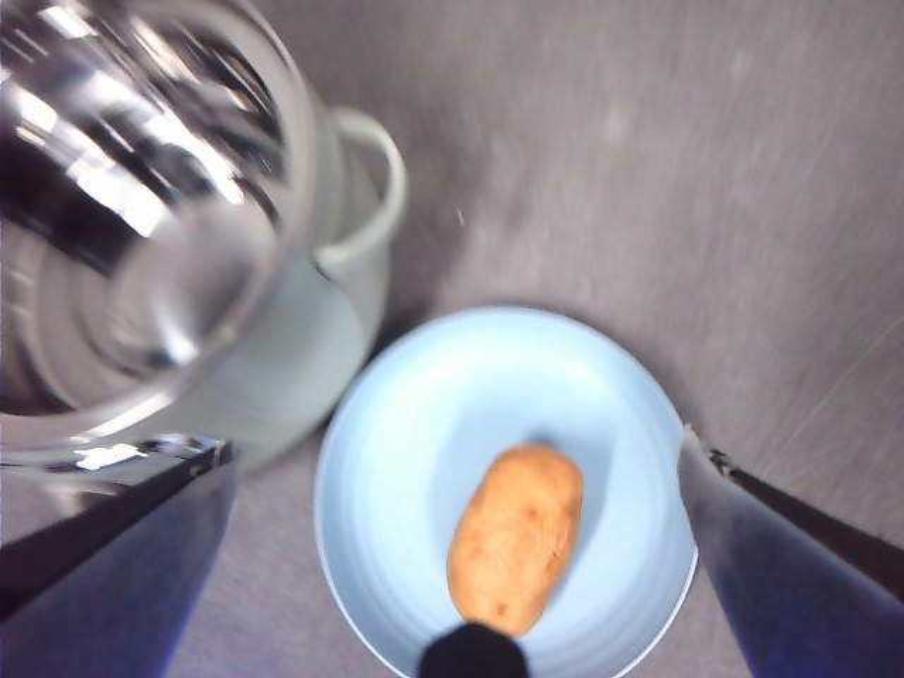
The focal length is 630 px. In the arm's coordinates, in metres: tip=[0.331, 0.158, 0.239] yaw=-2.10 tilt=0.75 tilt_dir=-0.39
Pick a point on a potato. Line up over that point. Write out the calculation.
Potato: pixel (516, 537)
Spot straight below the gripper: (509, 527)
Error right in the picture ≈ 0.004 m
Error up in the picture ≈ -0.005 m
Picture right, in the arm's axes = (cos(yaw), sin(yaw)) = (cos(-2.10), sin(-2.10)) = (-0.505, -0.863)
Picture up, in the arm's axes = (-sin(yaw), cos(yaw)) = (0.863, -0.505)
Move = error right * picture right + error up * picture up = 0.004 * (-0.505, -0.863) + (-0.005) * (0.863, -0.505) = (-0.006, -0.001) m
Target = tip + move = (0.331, 0.158) + (-0.006, -0.001) = (0.325, 0.157) m
Length of the move = sqrt((-0.006)^2 + (-0.001)^2) = 0.006 m
Already lined up (within 0.02 m)? 0.006 < 0.02, so yes
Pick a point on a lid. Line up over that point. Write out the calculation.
Lid: pixel (129, 228)
Spot straight below the gripper: (509, 527)
Error right in the picture ≈ -0.232 m
Error up in the picture ≈ 0.181 m
Picture right, in the arm's axes = (cos(yaw), sin(yaw)) = (cos(-2.10), sin(-2.10)) = (-0.505, -0.863)
Picture up, in the arm's axes = (-sin(yaw), cos(yaw)) = (0.863, -0.505)
Move = error right * picture right + error up * picture up = -0.232 * (-0.505, -0.863) + 0.181 * (0.863, -0.505) = (0.273, 0.109) m
Target = tip + move = (0.331, 0.158) + (0.273, 0.109) = (0.604, 0.267) m
Length of the move = sqrt(0.273^2 + 0.109^2) = 0.294 m
Already lined up (within 0.02 m)? 0.294 >= 0.02, so no
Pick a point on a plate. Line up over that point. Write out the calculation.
Plate: pixel (425, 425)
Spot straight below the gripper: (509, 527)
Error right in the picture ≈ -0.049 m
Error up in the picture ≈ 0.060 m
Picture right, in the arm's axes = (cos(yaw), sin(yaw)) = (cos(-2.10), sin(-2.10)) = (-0.505, -0.863)
Picture up, in the arm's axes = (-sin(yaw), cos(yaw)) = (0.863, -0.505)
Move = error right * picture right + error up * picture up = -0.049 * (-0.505, -0.863) + 0.060 * (0.863, -0.505) = (0.077, 0.012) m
Target = tip + move = (0.331, 0.158) + (0.077, 0.012) = (0.408, 0.170) m
Length of the move = sqrt(0.077^2 + 0.012^2) = 0.078 m
Already lined up (within 0.02 m)? 0.078 >= 0.02, so no
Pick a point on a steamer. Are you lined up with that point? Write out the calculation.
Steamer: pixel (318, 355)
Spot straight below the gripper: (509, 527)
Error right in the picture ≈ -0.091 m
Error up in the picture ≈ 0.081 m
Picture right, in the arm's axes = (cos(yaw), sin(yaw)) = (cos(-2.10), sin(-2.10)) = (-0.505, -0.863)
Picture up, in the arm's axes = (-sin(yaw), cos(yaw)) = (0.863, -0.505)
Move = error right * picture right + error up * picture up = -0.091 * (-0.505, -0.863) + 0.081 * (0.863, -0.505) = (0.116, 0.038) m
Target = tip + move = (0.331, 0.158) + (0.116, 0.038) = (0.447, 0.196) m
Length of the move = sqrt(0.116^2 + 0.038^2) = 0.122 m
Lined up (within 0.02 m)? 0.122 >= 0.02, so no
